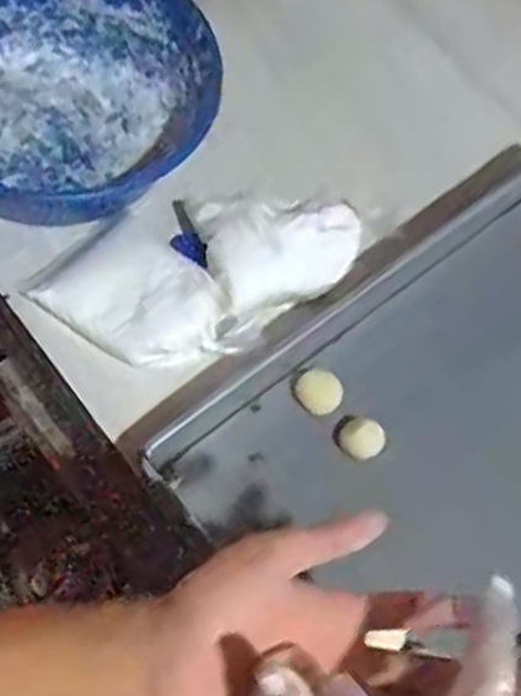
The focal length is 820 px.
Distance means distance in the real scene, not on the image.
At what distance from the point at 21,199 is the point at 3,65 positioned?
0.505ft

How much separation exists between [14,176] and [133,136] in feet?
0.377

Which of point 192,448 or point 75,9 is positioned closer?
point 192,448

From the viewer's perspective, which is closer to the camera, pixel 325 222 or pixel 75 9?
pixel 325 222

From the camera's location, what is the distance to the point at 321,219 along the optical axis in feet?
2.132

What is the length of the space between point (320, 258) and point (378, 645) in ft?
1.075

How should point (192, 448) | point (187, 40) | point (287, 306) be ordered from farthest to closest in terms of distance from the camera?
point (187, 40)
point (287, 306)
point (192, 448)

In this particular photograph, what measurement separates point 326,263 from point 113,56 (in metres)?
0.280

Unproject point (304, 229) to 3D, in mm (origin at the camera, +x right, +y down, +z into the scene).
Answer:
(30, -85, 647)

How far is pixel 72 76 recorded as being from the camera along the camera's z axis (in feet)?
2.444

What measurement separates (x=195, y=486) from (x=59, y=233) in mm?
242

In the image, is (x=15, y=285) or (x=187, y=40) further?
(x=187, y=40)

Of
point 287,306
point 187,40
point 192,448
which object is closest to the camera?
point 192,448

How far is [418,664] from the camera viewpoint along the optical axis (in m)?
0.394

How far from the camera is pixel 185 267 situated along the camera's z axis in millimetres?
640

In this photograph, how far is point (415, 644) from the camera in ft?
1.308

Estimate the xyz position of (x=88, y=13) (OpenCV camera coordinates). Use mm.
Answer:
(-152, -284, 745)

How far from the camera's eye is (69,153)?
70.5 centimetres

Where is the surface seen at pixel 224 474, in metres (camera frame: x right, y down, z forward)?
(-0.027, 0.094, 0.597)

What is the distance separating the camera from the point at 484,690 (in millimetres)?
334

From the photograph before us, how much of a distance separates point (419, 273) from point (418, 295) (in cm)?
1.9

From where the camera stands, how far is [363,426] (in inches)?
23.88

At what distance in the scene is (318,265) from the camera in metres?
0.651
